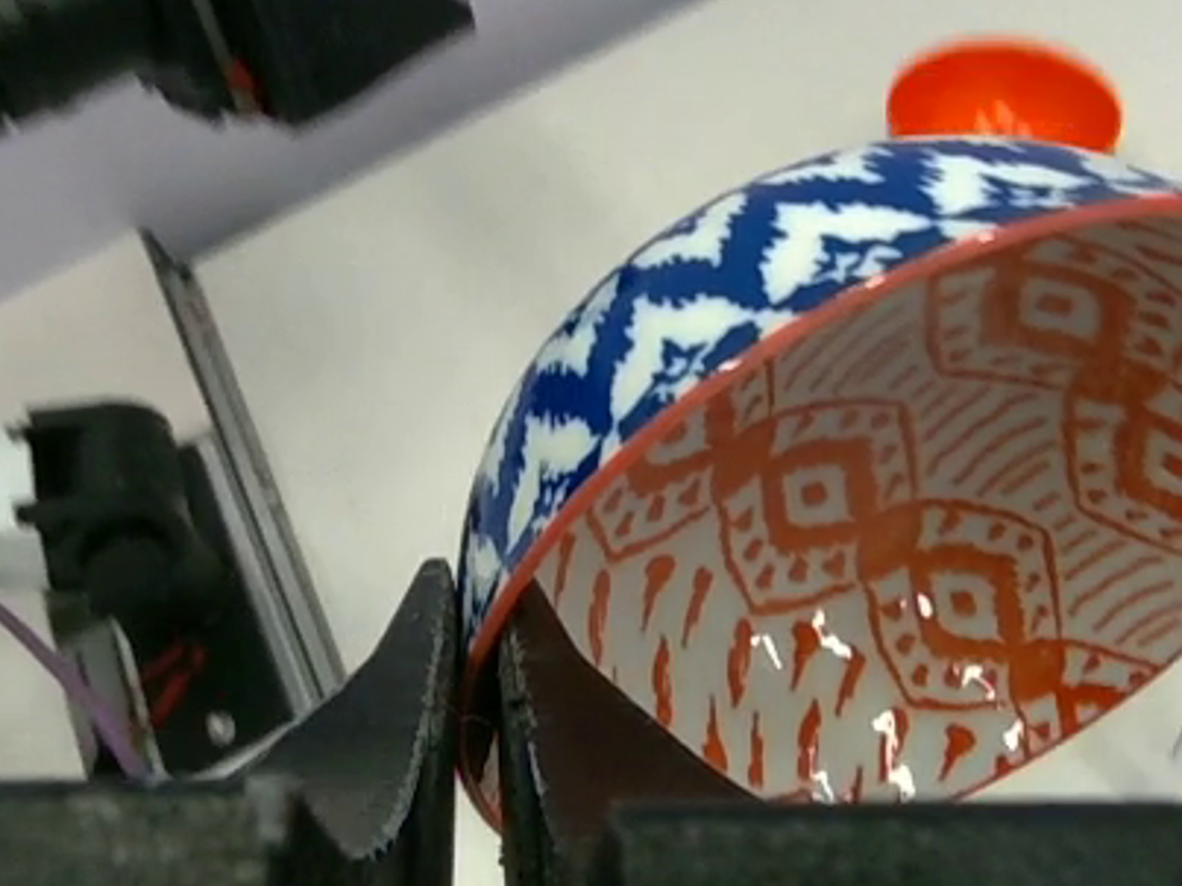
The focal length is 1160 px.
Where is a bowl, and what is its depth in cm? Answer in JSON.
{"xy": [981, 83], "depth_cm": 62.2}
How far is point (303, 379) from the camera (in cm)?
71.7
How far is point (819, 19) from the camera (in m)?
0.773
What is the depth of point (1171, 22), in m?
0.693
